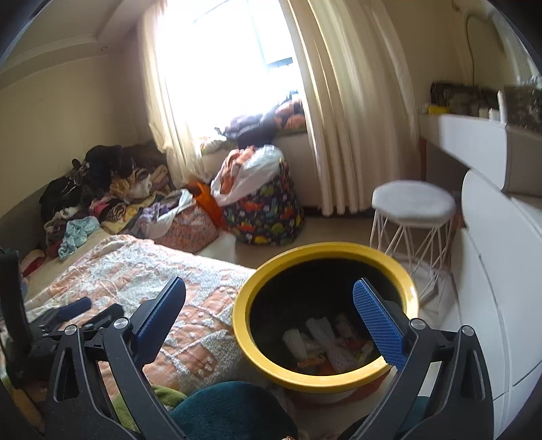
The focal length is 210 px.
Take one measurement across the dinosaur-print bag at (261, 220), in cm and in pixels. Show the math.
True span ≈ 50.3 cm
Opposite edges: (238, 239), (295, 194)
Apparent span = √((295 - 238)² + (239 - 194)²) = 73 px
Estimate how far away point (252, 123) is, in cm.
144.7
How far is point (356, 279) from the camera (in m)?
0.356
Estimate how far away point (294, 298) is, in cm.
39.1
